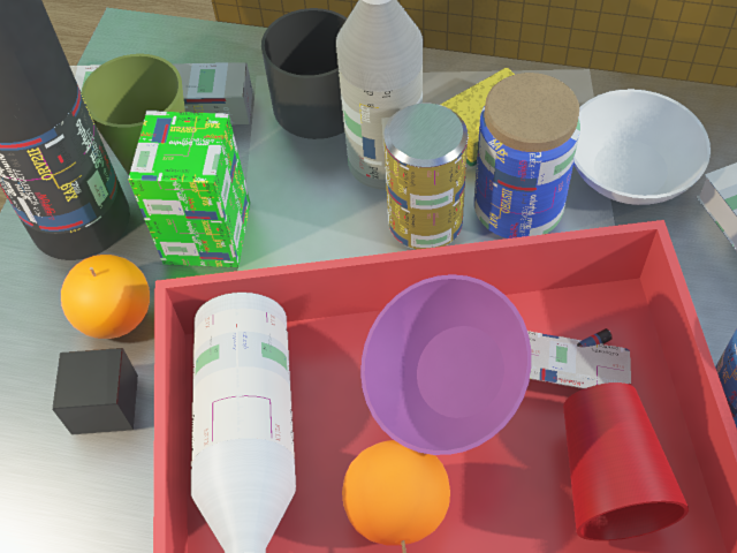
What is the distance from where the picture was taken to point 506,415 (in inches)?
25.43

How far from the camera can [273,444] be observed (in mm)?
651

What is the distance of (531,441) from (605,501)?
0.352 ft

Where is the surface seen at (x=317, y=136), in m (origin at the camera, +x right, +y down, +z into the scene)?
(-0.048, -0.132, 0.906)

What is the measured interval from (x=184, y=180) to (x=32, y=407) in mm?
220

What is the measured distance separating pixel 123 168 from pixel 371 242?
24.7cm

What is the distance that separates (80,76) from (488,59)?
1.295 feet

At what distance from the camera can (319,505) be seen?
71.3 cm

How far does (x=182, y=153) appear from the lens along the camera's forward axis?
75.1 centimetres

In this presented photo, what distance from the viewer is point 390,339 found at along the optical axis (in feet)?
2.314

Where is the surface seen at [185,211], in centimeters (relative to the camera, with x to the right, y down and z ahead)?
(-14.5, -5.2, 76.9)

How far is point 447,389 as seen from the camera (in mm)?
695

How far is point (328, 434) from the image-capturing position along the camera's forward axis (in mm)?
743

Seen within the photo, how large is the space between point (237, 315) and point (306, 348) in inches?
3.63

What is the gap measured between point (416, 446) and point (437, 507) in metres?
0.043

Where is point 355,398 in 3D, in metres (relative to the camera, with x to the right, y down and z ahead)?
(-0.010, 0.096, 0.758)

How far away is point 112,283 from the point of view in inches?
29.87

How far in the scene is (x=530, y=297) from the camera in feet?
2.626
